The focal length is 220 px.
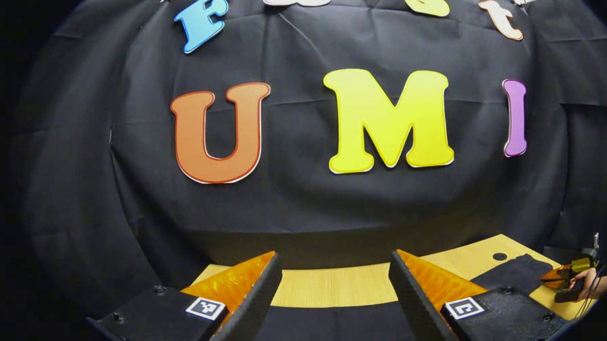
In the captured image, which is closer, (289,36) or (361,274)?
(289,36)

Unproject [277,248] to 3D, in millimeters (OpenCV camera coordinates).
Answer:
(-79, 249, 577)

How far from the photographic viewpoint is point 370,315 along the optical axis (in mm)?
369

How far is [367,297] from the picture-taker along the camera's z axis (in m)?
0.448

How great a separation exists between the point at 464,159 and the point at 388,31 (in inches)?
18.44

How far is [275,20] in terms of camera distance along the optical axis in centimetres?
46.5

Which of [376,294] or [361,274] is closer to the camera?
[376,294]

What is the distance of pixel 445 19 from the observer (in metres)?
0.418

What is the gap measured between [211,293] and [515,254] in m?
0.830

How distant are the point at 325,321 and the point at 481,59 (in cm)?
91.1

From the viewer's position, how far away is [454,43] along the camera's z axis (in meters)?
0.429

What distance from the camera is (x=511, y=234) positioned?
19.47 inches

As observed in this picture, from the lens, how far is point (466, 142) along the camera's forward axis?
18.70 inches

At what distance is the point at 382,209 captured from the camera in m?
0.528

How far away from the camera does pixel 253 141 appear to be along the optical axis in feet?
1.694

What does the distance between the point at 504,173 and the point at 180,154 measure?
95.4cm

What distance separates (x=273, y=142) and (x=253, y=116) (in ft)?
0.291

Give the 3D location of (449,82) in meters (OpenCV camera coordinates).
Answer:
(0.396, -0.286, 0.456)

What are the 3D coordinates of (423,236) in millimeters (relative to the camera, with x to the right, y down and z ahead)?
(360, 233, 561)

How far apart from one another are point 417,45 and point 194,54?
639 mm
